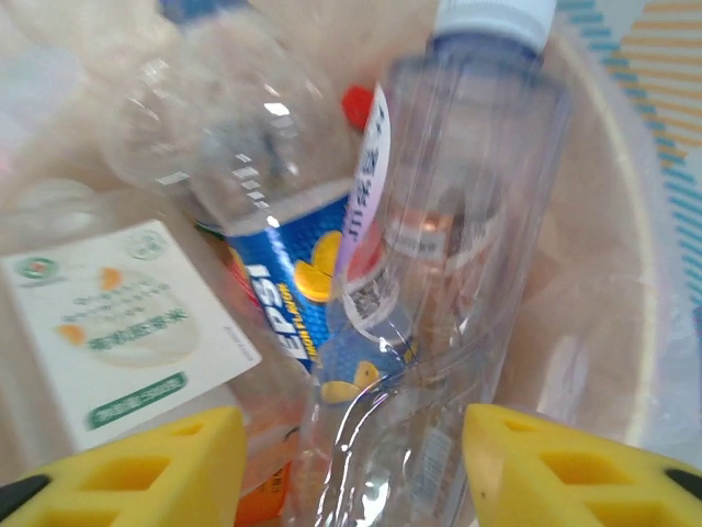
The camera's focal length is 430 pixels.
<question>Distance of the bin @ (649, 331) from camera < 4 cm? (Y/N)</question>
<answer>N</answer>
<question>Tell me whether the spot at pixel (126, 404) is closer to the camera than the spot at pixel (292, 402). (Y/N)</question>
<answer>Y</answer>
<question>I need to know if the spot at pixel (325, 239) is closer than 7.2 cm to the camera. (Y/N)</question>
<answer>N</answer>
<question>Tell me how far it is between the bin @ (649, 331) and the spot at pixel (325, 239).</question>
<answer>9.8 cm</answer>
